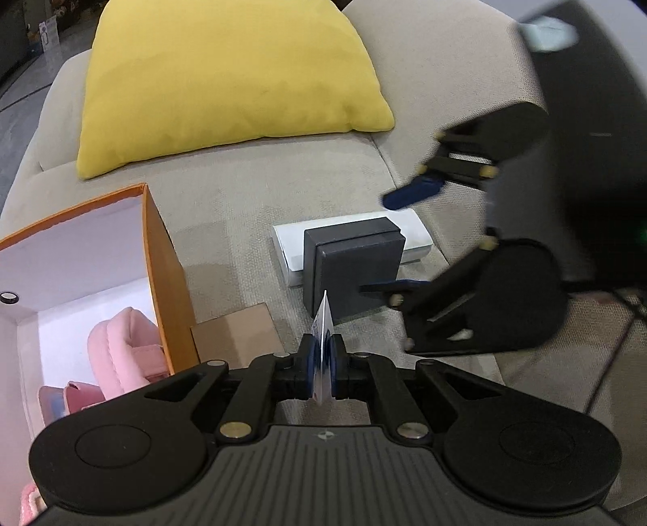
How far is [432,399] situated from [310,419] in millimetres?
172

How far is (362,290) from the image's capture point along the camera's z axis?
0.733 ft

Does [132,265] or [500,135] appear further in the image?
[132,265]

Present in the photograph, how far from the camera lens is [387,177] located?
38.0 centimetres

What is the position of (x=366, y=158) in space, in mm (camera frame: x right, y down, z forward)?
(54, -152, 390)

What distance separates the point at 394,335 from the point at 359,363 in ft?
0.585

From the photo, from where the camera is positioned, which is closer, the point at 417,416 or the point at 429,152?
the point at 417,416

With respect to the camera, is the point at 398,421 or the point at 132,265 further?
the point at 132,265

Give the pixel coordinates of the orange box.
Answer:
(166,259)

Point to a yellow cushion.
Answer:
(227,81)

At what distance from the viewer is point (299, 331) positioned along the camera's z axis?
256mm

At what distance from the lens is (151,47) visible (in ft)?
0.841

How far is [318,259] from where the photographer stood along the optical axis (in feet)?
0.678

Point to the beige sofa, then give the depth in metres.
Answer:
(445, 81), 0.306 metres

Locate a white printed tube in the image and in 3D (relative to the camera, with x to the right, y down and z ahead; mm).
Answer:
(324,324), at (-1, 26, 141)

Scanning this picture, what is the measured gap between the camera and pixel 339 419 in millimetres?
228

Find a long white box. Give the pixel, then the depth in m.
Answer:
[291, 251], 0.261 m

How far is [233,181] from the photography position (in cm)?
32.4

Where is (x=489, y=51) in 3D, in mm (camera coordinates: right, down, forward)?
(195, -261, 250)

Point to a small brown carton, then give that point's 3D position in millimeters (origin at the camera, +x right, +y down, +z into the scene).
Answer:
(239, 336), at (-61, 47, 203)

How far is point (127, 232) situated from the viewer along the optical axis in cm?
18.2

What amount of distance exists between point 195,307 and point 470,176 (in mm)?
236

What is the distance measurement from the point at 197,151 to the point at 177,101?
0.074m
